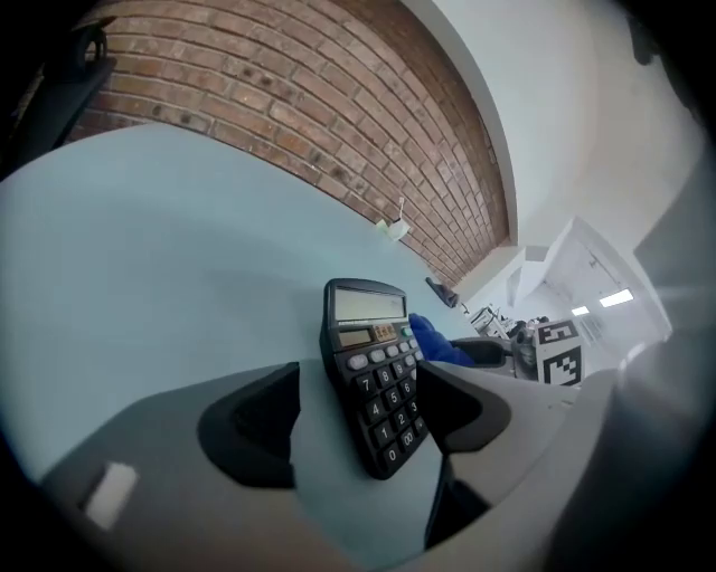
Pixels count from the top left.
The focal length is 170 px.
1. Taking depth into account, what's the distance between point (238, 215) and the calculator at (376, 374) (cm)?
Around 24.0cm, point to point.
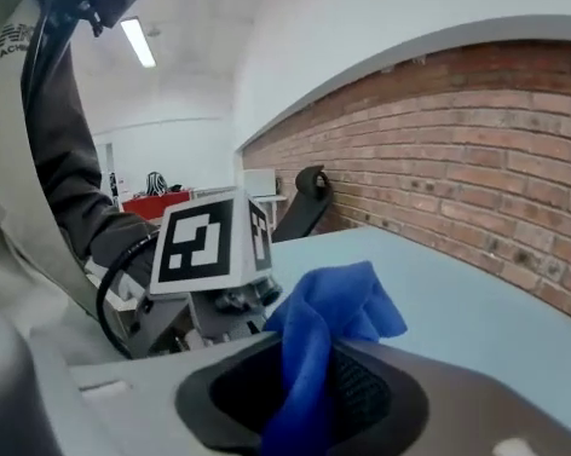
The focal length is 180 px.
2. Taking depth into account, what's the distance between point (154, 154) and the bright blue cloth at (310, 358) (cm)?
Around 437.7cm, point to point.
